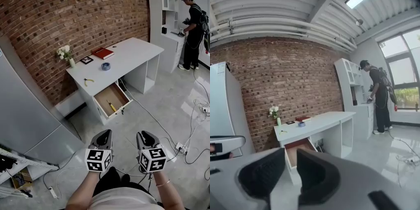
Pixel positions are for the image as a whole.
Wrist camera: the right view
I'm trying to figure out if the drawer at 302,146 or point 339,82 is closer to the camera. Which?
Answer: The drawer at 302,146, by the look of it.
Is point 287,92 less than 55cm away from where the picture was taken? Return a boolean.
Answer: False
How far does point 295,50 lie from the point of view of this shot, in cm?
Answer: Close to 132.3cm.
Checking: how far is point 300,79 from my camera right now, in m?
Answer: Approximately 1.337m.
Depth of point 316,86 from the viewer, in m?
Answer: Looks like 1.539m.
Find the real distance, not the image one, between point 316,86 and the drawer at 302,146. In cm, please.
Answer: Roughly 115.7cm in a straight line.
